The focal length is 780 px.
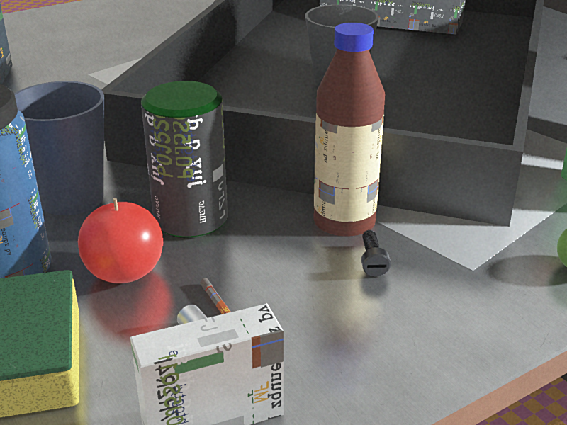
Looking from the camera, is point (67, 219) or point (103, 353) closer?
point (103, 353)

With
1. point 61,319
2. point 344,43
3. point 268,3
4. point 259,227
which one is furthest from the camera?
point 268,3

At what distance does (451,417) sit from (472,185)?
0.240 meters

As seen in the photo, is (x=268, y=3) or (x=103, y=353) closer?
(x=103, y=353)

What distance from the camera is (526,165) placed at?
789mm

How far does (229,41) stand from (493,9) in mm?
419

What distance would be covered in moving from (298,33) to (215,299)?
1.996 ft

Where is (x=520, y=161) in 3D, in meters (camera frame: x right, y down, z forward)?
(0.200, -0.043, 0.659)

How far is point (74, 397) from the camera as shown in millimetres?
508

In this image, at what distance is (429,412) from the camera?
50.9cm

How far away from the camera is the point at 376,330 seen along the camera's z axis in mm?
577

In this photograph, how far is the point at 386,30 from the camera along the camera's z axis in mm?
1120

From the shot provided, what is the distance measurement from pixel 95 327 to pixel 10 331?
0.074 meters

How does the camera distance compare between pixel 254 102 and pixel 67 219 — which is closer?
pixel 67 219

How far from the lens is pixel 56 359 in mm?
496

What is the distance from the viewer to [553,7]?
1.251 metres

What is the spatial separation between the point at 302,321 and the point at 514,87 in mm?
506

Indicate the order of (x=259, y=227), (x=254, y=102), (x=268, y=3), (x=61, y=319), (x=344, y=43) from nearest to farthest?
(x=61, y=319)
(x=344, y=43)
(x=259, y=227)
(x=254, y=102)
(x=268, y=3)

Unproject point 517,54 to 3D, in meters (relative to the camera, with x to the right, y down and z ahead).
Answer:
(0.312, -0.211, 1.042)

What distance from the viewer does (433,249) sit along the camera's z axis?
0.664 m

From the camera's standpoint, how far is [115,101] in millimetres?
757

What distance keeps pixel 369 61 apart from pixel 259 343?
0.858 feet

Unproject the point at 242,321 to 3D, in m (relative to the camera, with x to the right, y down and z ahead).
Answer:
(-0.025, 0.066, 0.474)
